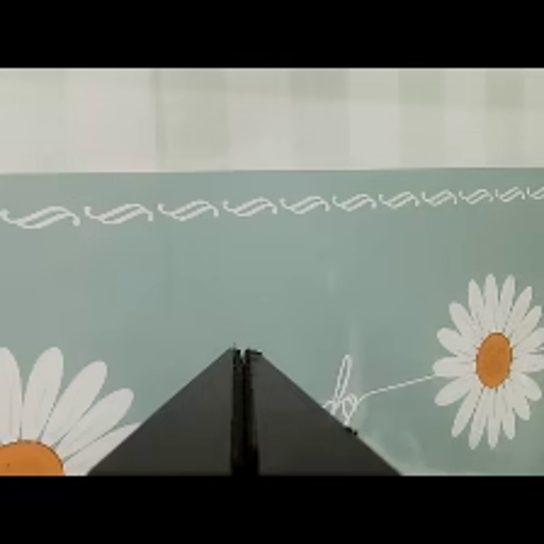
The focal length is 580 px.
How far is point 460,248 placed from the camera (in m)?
0.379

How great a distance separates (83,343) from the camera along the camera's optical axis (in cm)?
26.1

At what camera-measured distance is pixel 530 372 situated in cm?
41.8

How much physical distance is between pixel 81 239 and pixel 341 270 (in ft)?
0.479

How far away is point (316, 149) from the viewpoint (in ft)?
1.054

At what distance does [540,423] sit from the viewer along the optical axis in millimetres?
426

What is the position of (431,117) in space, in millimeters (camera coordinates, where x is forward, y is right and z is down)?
(363, 111, -102)

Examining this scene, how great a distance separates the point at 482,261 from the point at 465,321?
0.043m

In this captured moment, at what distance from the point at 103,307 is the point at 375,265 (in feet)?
0.531

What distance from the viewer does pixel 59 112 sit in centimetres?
25.3

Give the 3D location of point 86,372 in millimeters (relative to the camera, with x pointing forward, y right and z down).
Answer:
(262, -75, 41)

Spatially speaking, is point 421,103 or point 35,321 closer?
point 35,321

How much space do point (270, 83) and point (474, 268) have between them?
186 millimetres

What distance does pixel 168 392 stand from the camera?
282 mm

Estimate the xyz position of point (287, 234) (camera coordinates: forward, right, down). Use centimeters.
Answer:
(31.4, 1.8, -2.5)

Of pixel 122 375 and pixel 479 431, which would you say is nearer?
pixel 122 375

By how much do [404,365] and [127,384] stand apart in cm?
17.3

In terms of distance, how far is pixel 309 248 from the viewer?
32.1cm

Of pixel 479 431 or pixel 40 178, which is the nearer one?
pixel 40 178

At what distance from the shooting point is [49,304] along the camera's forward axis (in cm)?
25.4

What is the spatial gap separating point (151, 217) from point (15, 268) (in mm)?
65
